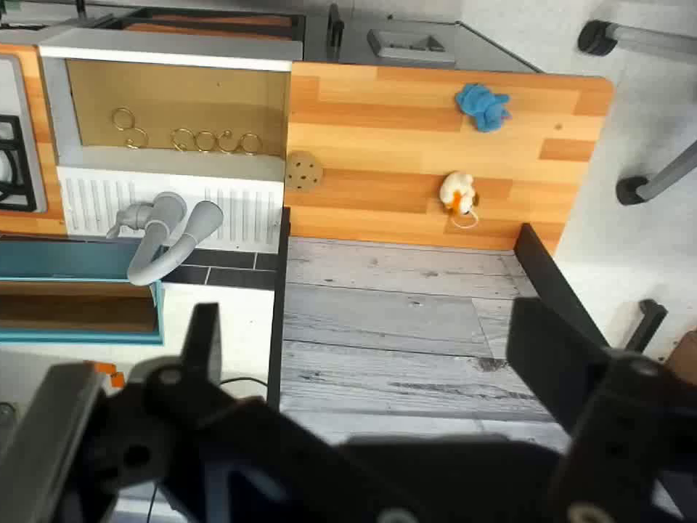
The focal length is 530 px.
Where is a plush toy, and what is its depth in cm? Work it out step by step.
Position in the image: (478, 102)
Opposite edges: (465, 85), (502, 122)
Size in pixels = √((502 - 465)² + (122 - 85)²) = 52 px
True size ≈ 7.0 cm
Distance = focal length × true size / size in pixels = 530 × 7.0 / 52 = 71.3 cm
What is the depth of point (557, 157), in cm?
72.3
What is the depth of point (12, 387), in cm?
186.2
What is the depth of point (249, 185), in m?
0.782
